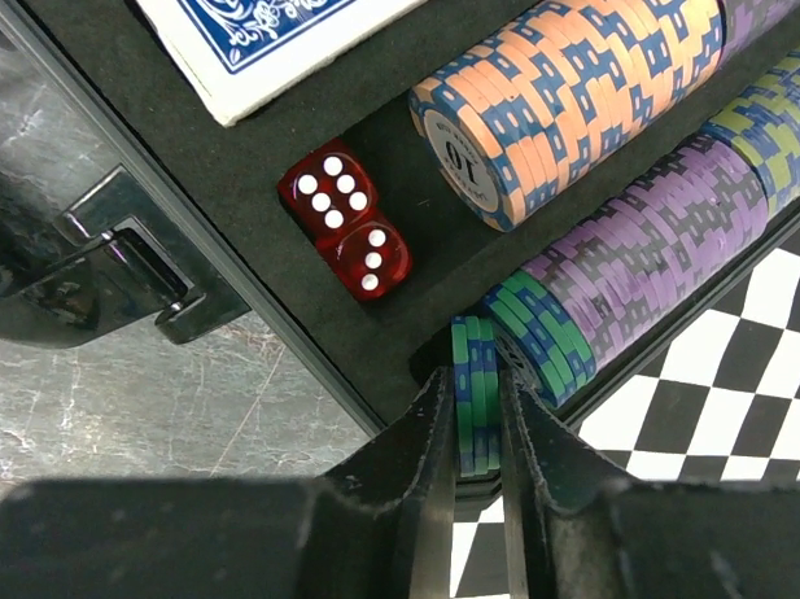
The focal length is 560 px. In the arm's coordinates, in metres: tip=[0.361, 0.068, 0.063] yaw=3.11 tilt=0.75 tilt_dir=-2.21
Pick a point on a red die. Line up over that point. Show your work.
Red die: pixel (328, 193)
Spot straight below the gripper: (408, 322)
Offset right in the picture ≈ -0.035 m
Offset up in the picture ≈ 0.049 m
Picture right, in the arm's axes = (cos(yaw), sin(yaw)) = (cos(3.11), sin(3.11)) = (-1.000, 0.032)
Picture up, in the arm's axes = (-sin(yaw), cos(yaw)) = (-0.032, -1.000)
Move = offset right * picture right + offset up * picture up = -0.035 * (-1.000, 0.032) + 0.049 * (-0.032, -1.000) = (0.033, -0.050) m
Target = tip + move = (0.361, 0.068) + (0.033, -0.050) = (0.394, 0.018) m
Distance to move = sqrt(0.033^2 + (-0.050)^2) = 0.060 m
Lined up to begin with (within 0.02 m)? 0.060 >= 0.02, so no
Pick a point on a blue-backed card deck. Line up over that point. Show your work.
Blue-backed card deck: pixel (248, 46)
Spot straight below the gripper: (408, 322)
Offset right in the picture ≈ -0.049 m
Offset up in the picture ≈ 0.076 m
Picture right, in the arm's axes = (cos(yaw), sin(yaw)) = (cos(3.11), sin(3.11)) = (-1.000, 0.032)
Picture up, in the arm's axes = (-sin(yaw), cos(yaw)) = (-0.032, -1.000)
Move = offset right * picture right + offset up * picture up = -0.049 * (-1.000, 0.032) + 0.076 * (-0.032, -1.000) = (0.047, -0.078) m
Target = tip + move = (0.361, 0.068) + (0.047, -0.078) = (0.408, -0.010) m
Distance to move = sqrt(0.047^2 + (-0.078)^2) = 0.091 m
Lined up to begin with (within 0.02 m)? 0.091 >= 0.02, so no
